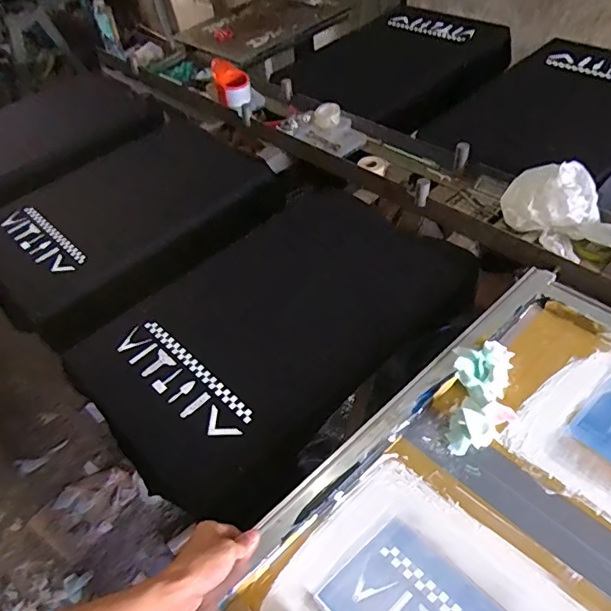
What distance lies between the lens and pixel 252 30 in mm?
2320

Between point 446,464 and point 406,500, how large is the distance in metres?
0.077

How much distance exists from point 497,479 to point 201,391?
45.5cm

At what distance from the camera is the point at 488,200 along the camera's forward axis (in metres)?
1.047

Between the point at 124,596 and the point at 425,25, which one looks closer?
the point at 124,596

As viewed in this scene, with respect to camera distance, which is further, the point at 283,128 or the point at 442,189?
the point at 283,128

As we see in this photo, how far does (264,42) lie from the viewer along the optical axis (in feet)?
6.272

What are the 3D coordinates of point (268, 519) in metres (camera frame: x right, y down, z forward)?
(-0.047, 0.271, 0.613)

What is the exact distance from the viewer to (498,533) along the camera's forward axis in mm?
593

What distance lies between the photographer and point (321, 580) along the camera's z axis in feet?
1.885

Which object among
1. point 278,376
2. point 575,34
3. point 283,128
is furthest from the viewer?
point 575,34

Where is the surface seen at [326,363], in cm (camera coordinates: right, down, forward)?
(4.7, 13.2, 112.6)

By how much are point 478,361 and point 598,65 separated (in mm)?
1182

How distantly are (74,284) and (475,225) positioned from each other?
87.2 cm

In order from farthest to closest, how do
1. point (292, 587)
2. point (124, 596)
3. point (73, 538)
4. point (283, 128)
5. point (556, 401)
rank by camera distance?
point (73, 538) → point (283, 128) → point (556, 401) → point (292, 587) → point (124, 596)

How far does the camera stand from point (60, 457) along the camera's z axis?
1.919 metres

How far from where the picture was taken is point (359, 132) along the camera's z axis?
1.321 metres

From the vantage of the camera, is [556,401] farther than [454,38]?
No

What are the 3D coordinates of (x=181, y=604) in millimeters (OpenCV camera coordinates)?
(-131, 315, 502)

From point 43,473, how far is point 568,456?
6.219 ft

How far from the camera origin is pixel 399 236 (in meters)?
1.126

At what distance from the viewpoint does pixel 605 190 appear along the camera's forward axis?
1.407 meters

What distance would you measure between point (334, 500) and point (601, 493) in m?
0.332
